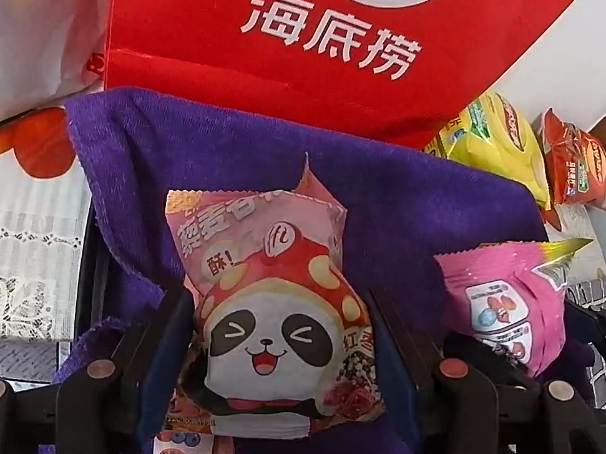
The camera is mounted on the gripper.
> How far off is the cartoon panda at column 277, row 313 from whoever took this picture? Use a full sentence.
From the viewpoint of this photo, the cartoon panda at column 277, row 313 is 9.8 centimeters away.
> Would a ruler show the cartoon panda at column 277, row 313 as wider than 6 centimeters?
no
